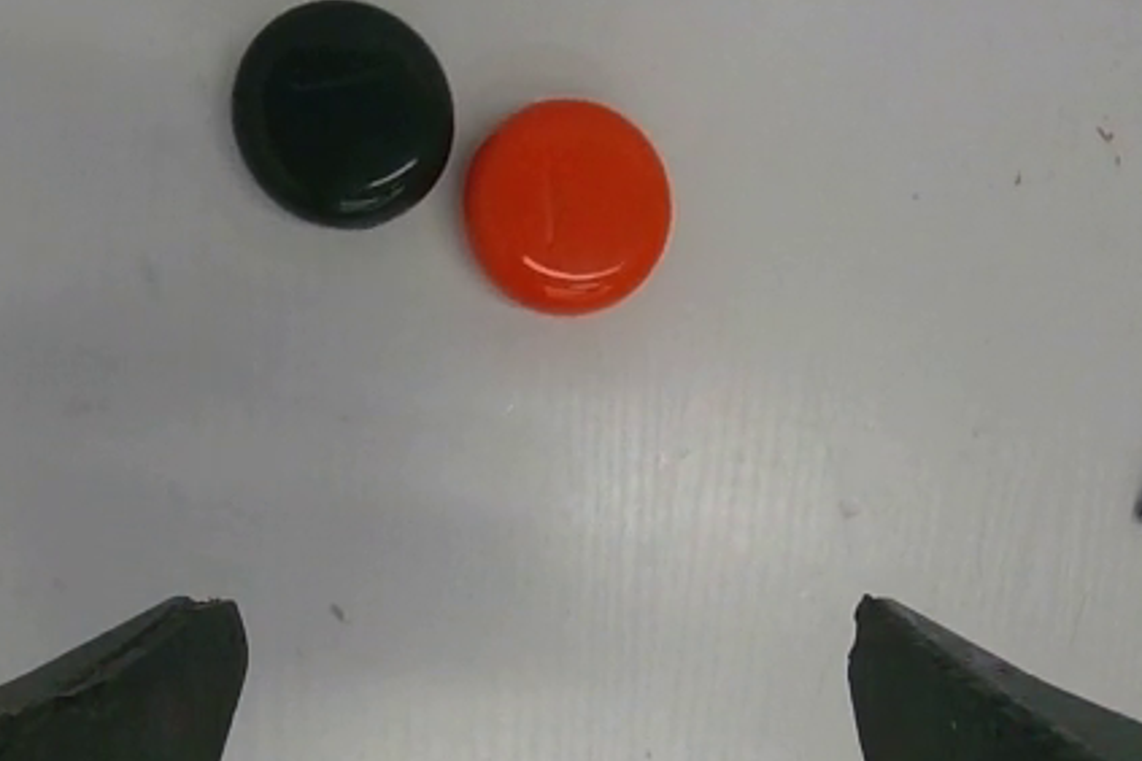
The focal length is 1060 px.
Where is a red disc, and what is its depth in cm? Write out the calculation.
Position in the image: (568, 203)
Endpoints: (521, 115), (614, 301)
Apparent size = √((614 - 521)² + (301 - 115)²) = 208 px
Real size ≈ 4.6 cm
Distance = focal length · real size / apparent size = 1060 · 4.6 / 208 = 23.4 cm
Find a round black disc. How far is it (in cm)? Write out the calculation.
Position in the image: (346, 117)
Endpoints: (342, 1), (342, 225)
Apparent size = 225 - 1 = 224 px
Real size ≈ 4.7 cm
Distance = focal length · real size / apparent size = 1060 · 4.7 / 224 = 22.2 cm
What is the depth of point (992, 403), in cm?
28.2
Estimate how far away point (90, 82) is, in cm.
23.7
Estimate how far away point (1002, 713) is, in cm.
9.8
